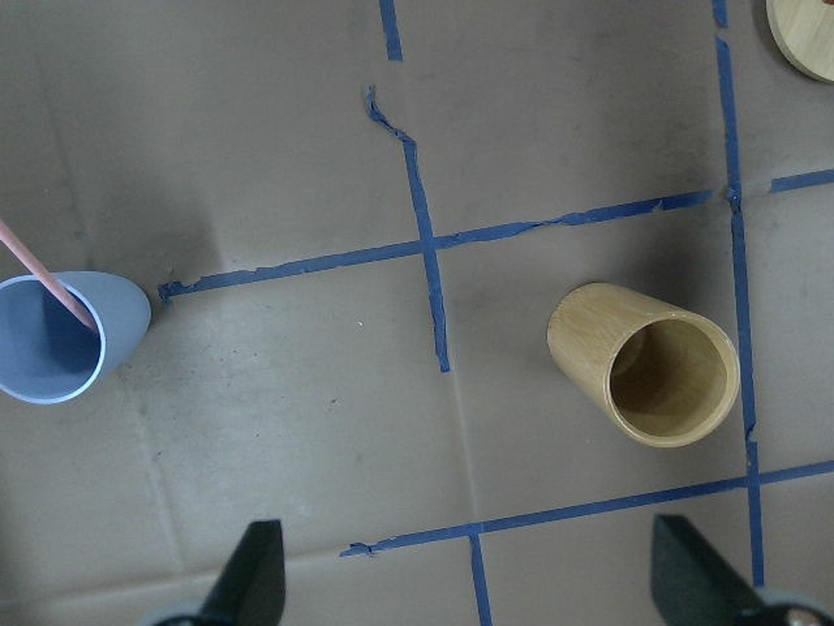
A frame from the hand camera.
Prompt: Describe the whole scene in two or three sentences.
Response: A blue cup with a pink stick in it is at the left edge, and a tan, wood-like cup is on the right, both on a grayish-brown surface marked with strips of blue tape. Part of a round, pale wooden item shows in the top right corner. Two dark, blurry gripper fingers are visible along the bottom edge.

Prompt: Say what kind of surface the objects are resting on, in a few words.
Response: A flat, scuffed grayish-brown surface

Prompt: is the cup at pixel (59, 339) left of the jaws
Response: yes

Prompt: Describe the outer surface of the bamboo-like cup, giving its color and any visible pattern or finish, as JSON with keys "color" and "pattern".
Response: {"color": "light tan", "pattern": "smooth, wood-like finish with faint grain"}

Prompt: Tell me the distance from the viewpoint to the cup at pixel (59, 339).
Response: roughly 16.5 inches

Prompt: Based on the wrist camera image, which vertical direction must the end effector shift to point directly at the cup at pixel (59, 339)?
Response: up

